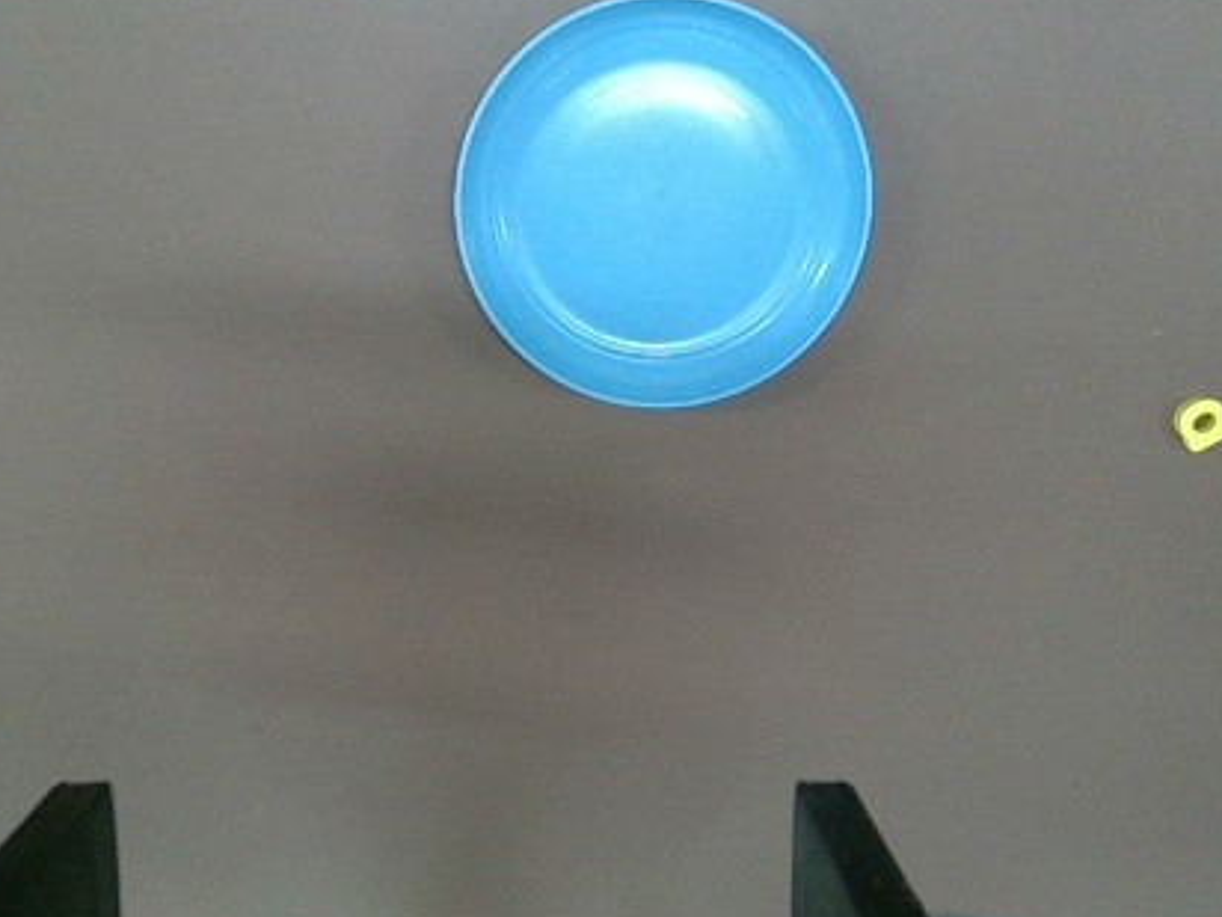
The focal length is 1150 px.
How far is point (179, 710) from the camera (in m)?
0.65
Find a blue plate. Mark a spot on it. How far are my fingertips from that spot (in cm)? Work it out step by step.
Where the fingertips would meet: at (459, 806), depth ≈ 16.4 cm
Blue plate: at (662, 173), depth ≈ 56.0 cm
Forward = object depth − fingertip depth = 56.0 − 16.4 = 39.6 cm
Right of the fingertips ≈ 7.4 cm
Down from the fingertips ≈ -15.9 cm
Distance = √(forward² + right² + down²) = √(39.6² + 7.4² + (-15.9)²) = 43.3 cm
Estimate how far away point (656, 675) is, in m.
0.63
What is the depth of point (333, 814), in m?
0.66
